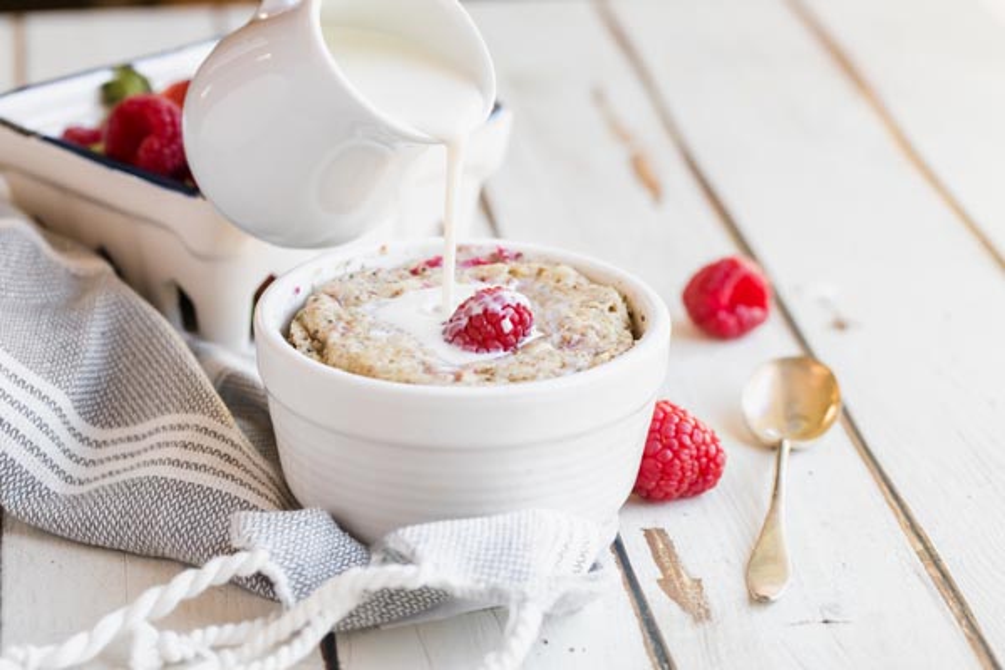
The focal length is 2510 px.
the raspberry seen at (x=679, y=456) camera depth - 61.0 centimeters.
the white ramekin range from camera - 55.3 centimeters.
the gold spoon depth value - 64.8 centimeters.
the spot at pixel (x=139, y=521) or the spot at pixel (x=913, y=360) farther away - The spot at pixel (x=913, y=360).
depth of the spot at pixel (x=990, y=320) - 71.7 centimeters.
